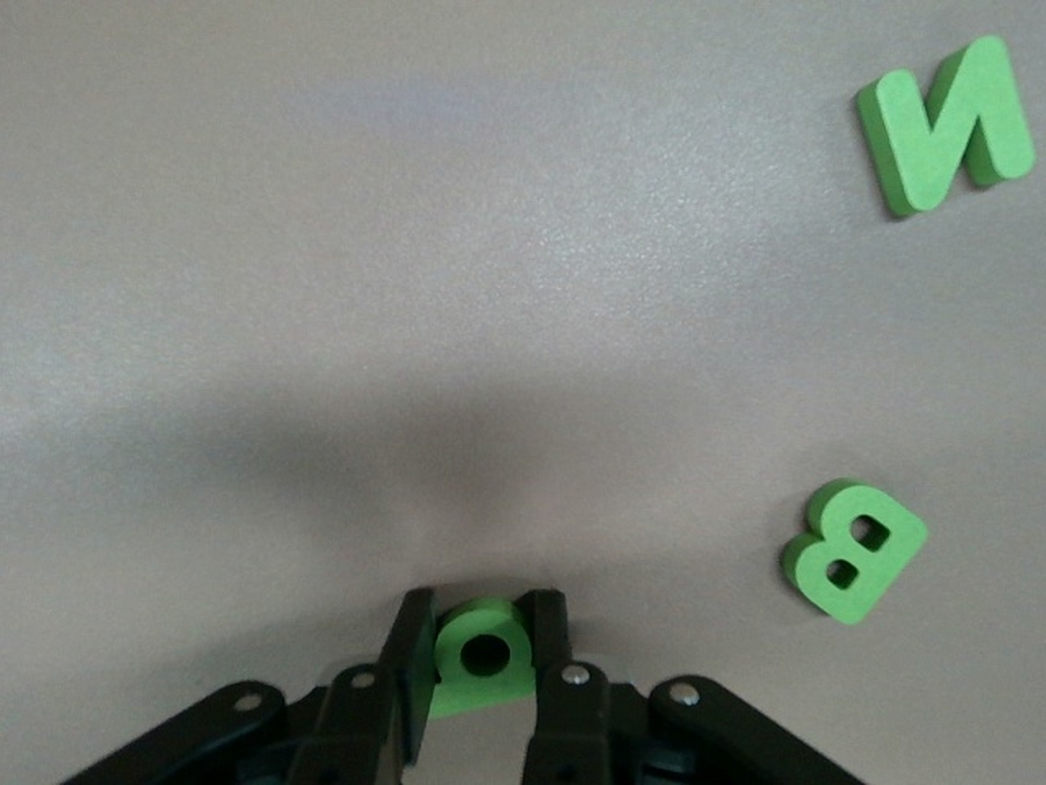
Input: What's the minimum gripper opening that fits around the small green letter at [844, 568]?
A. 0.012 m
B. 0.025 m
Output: B. 0.025 m
